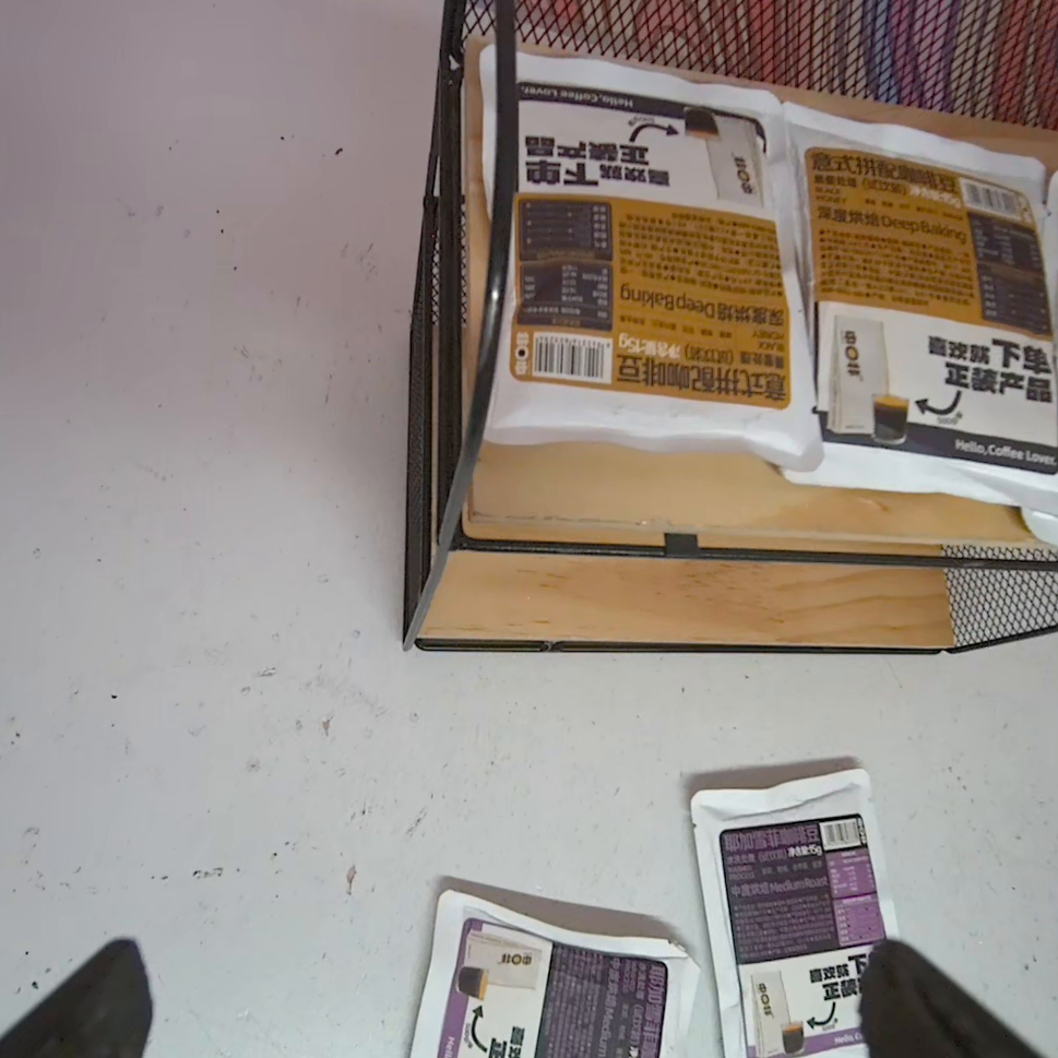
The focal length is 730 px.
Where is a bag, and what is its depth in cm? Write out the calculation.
Pixel: (652, 304)
Edges: (652, 450), (683, 81)
Size in the image = sqrt((683 - 652)**2 + (450 - 81)**2) = 370 px
True size ~ 11.2 cm
Distance = focal length * true size / size in the image = 730 * 11.2 / 370 = 22.1 cm
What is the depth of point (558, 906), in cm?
33.6
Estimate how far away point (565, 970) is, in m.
0.32
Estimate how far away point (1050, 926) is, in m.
0.38
